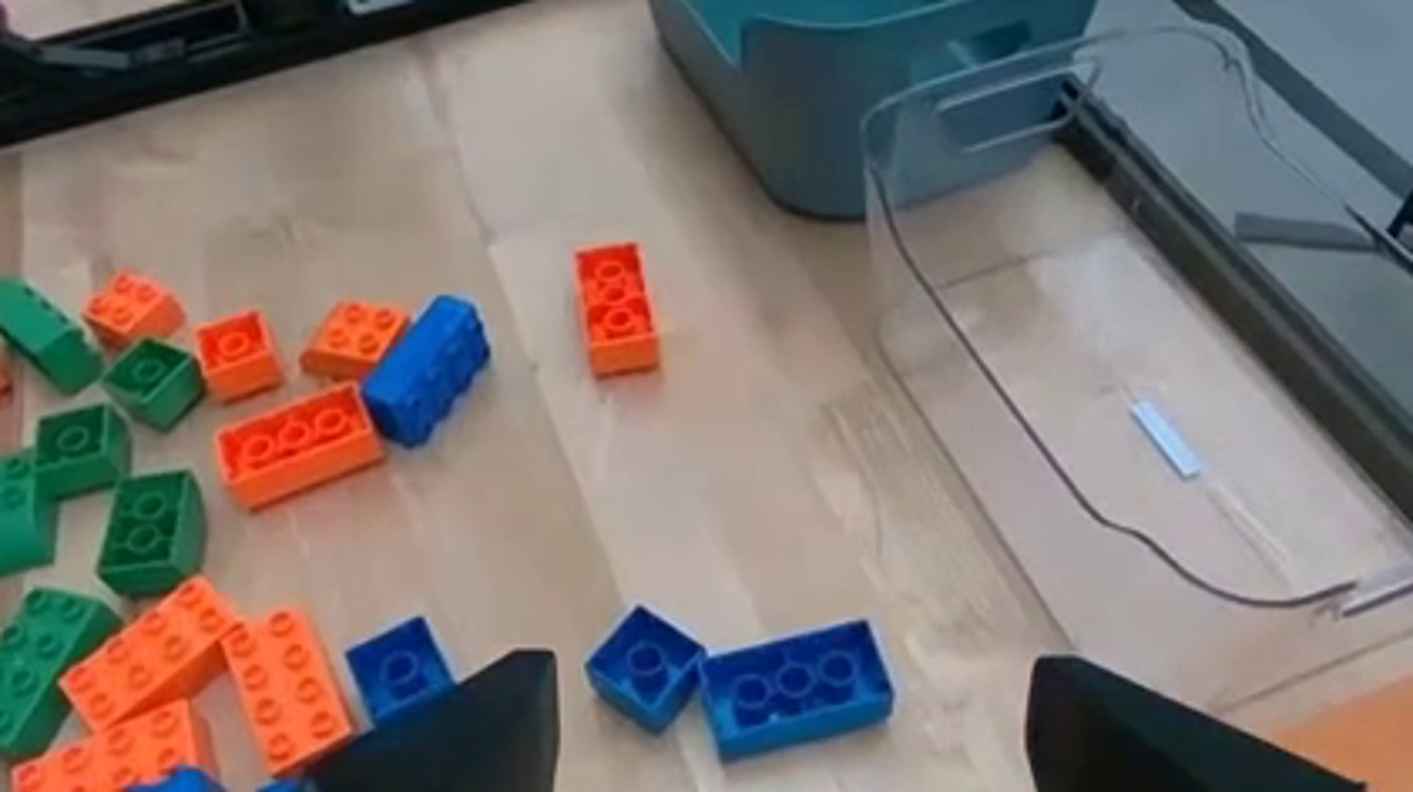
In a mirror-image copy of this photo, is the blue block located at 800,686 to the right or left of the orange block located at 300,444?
left
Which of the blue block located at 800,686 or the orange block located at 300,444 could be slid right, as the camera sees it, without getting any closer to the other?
the blue block
